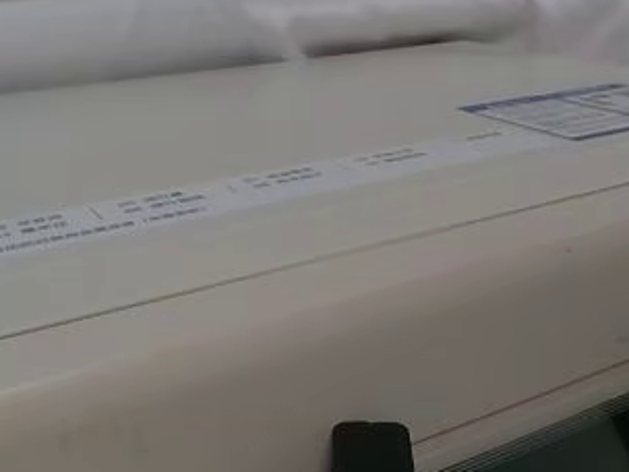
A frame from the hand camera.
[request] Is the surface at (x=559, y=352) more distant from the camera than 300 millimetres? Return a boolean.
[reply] false
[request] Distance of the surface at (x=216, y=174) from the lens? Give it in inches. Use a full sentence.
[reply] The camera sees the surface at (x=216, y=174) at a depth of 9.9 inches.
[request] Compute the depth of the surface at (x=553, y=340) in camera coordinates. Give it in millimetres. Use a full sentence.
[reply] The depth of the surface at (x=553, y=340) is 203 millimetres.
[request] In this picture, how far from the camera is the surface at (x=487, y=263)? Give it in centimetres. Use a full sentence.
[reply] The distance from the camera to the surface at (x=487, y=263) is 18.8 centimetres.
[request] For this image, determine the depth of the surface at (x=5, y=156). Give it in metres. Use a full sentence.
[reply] The camera is separated from the surface at (x=5, y=156) by 0.281 metres.
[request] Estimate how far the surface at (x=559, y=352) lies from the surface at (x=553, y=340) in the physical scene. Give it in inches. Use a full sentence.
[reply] Between the surface at (x=553, y=340) and the surface at (x=559, y=352), the distance is 0.2 inches.
